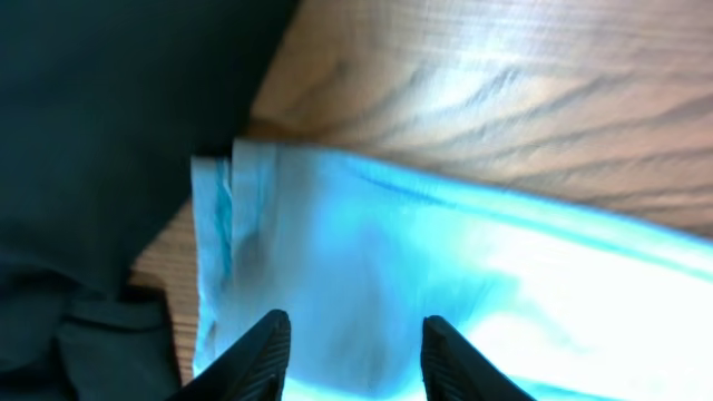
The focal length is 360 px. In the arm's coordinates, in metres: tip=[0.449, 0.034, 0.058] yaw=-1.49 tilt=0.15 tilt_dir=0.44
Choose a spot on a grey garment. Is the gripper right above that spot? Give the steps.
Grey garment: pixel (364, 244)
Going straight down, the gripper lands at: (361, 245)
Gap right in the picture ≈ 0.001 m
Gap up in the picture ≈ 0.001 m
Picture right, in the arm's axes = (cos(yaw), sin(yaw)) = (cos(-1.49), sin(-1.49)) = (0.081, -0.997)
Picture up, in the arm's axes = (-sin(yaw), cos(yaw)) = (0.997, 0.081)
Move = gap right × picture right + gap up × picture up = 0.001 × (0.081, -0.997) + 0.001 × (0.997, 0.081) = (0.001, -0.001) m
Goal = tip + move = (0.449, 0.034) + (0.001, -0.001) = (0.450, 0.033) m
Length of the move = √(0.001² + (-0.001)²) = 0.001 m
Lined up (within 0.02 m)? 0.001 < 0.02, so yes
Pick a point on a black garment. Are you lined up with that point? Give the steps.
Black garment: pixel (132, 74)
Going straight down, the gripper lands at: (361, 245)
Gap right in the picture ≈ -0.081 m
Gap up in the picture ≈ 0.064 m
Picture right, in the arm's axes = (cos(yaw), sin(yaw)) = (cos(-1.49), sin(-1.49)) = (0.081, -0.997)
Picture up, in the arm's axes = (-sin(yaw), cos(yaw)) = (0.997, 0.081)
Move = gap right × picture right + gap up × picture up = -0.081 × (0.081, -0.997) + 0.064 × (0.997, 0.081) = (0.057, 0.086) m
Goal = tip + move = (0.449, 0.034) + (0.057, 0.086) = (0.506, 0.120) m
Length of the move = √(0.057² + 0.086²) = 0.103 m
Lined up (within 0.02 m)? 0.103 ≥ 0.02, so no
